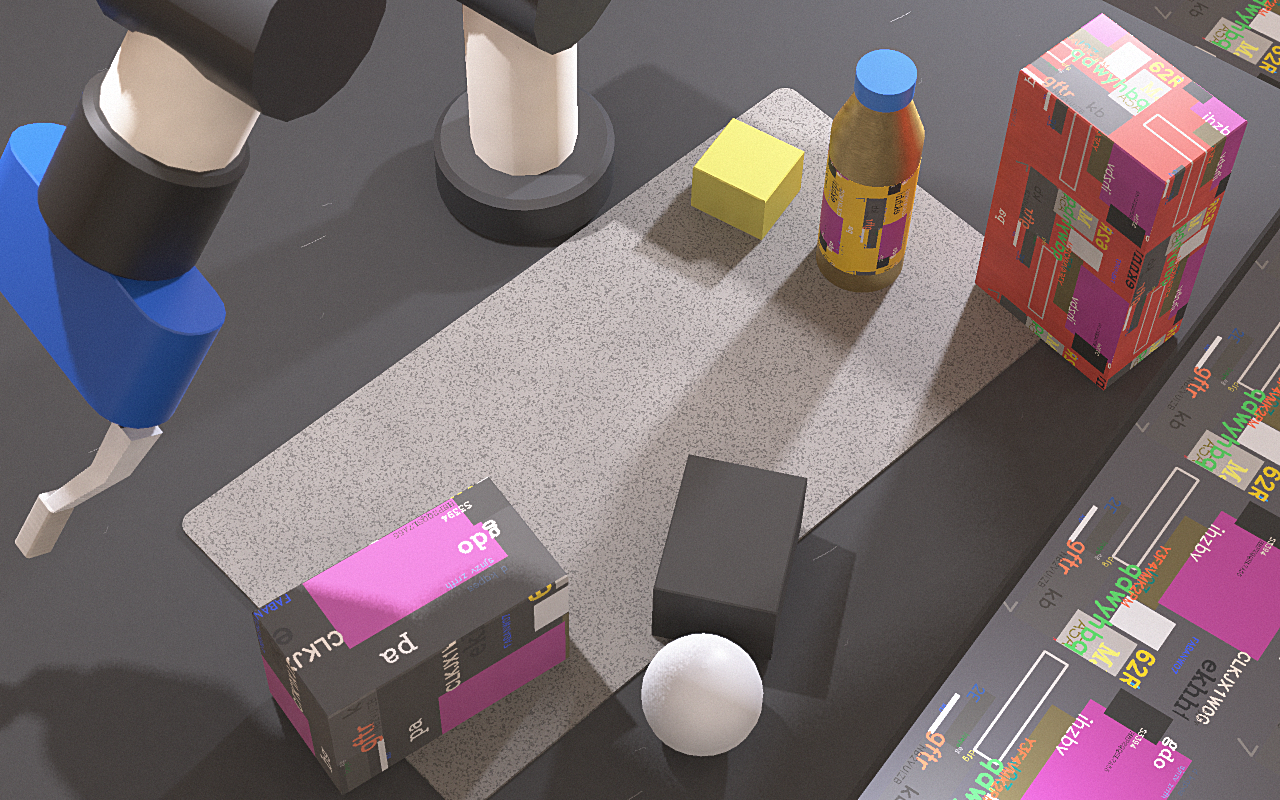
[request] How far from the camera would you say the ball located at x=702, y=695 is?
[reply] 3.6 feet.
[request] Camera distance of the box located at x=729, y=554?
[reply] 3.8 feet.
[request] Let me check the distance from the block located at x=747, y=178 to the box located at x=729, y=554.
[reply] 0.8 feet.
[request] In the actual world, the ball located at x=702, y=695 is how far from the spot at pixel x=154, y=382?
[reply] 1.0 feet.
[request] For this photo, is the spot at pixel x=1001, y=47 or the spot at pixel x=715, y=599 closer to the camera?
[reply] The spot at pixel x=715, y=599.
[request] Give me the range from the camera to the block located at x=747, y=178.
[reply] 4.3 feet.
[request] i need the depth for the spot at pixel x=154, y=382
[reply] 3.2 feet.
